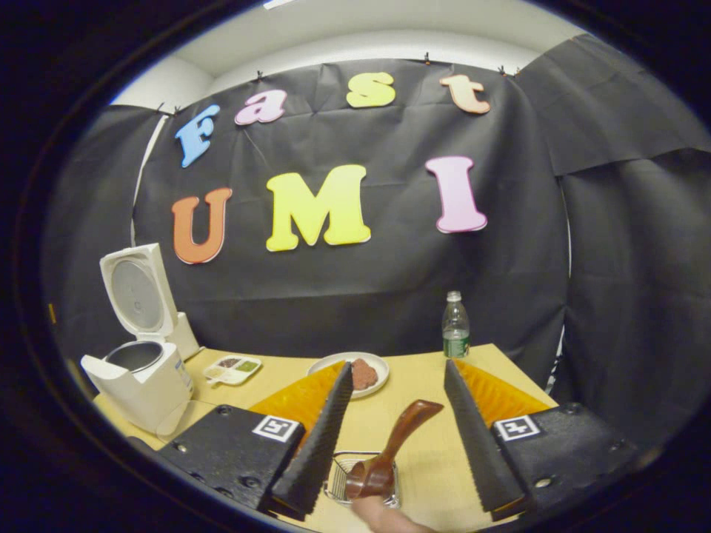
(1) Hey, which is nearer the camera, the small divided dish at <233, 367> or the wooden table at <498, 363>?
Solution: wooden table
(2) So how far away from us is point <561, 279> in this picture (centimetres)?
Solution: 64.3
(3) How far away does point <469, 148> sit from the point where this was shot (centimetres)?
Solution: 67.8
